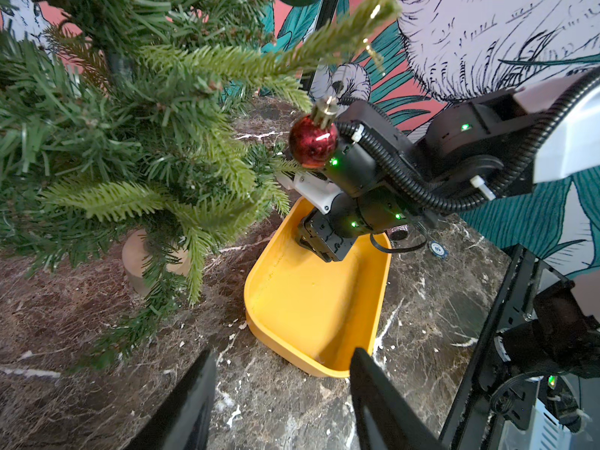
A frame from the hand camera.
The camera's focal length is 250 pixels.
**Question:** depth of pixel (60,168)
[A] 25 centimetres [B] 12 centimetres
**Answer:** B

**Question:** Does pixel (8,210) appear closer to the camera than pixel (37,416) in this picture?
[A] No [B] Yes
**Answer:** B

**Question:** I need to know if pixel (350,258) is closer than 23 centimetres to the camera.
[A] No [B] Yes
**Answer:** A

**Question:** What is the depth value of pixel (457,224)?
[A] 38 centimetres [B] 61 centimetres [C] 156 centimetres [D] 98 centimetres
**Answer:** B

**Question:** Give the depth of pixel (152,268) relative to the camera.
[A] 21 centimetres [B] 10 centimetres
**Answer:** A

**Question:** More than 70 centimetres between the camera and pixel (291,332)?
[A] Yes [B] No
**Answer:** B

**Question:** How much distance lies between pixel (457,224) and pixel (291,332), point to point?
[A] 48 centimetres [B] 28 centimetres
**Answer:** A

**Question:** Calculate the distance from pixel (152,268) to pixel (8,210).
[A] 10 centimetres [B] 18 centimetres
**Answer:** A

